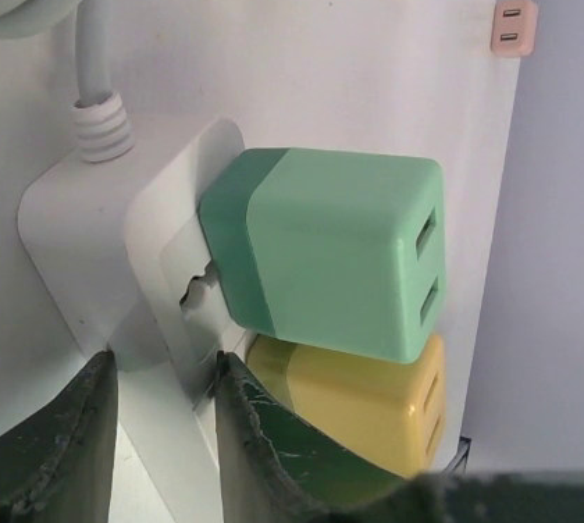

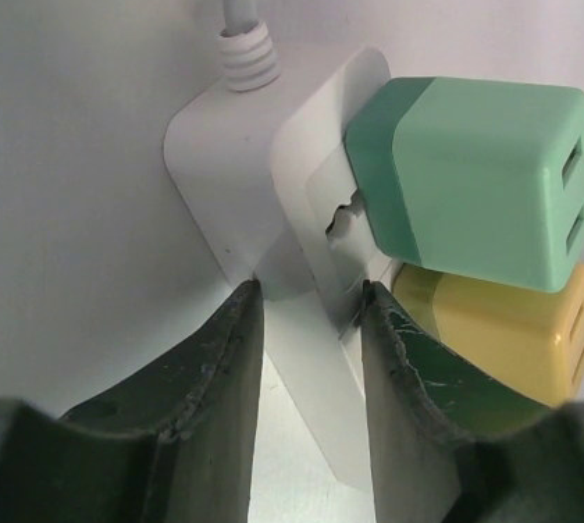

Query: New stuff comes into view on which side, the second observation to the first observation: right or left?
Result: right
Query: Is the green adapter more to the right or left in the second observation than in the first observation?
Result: right
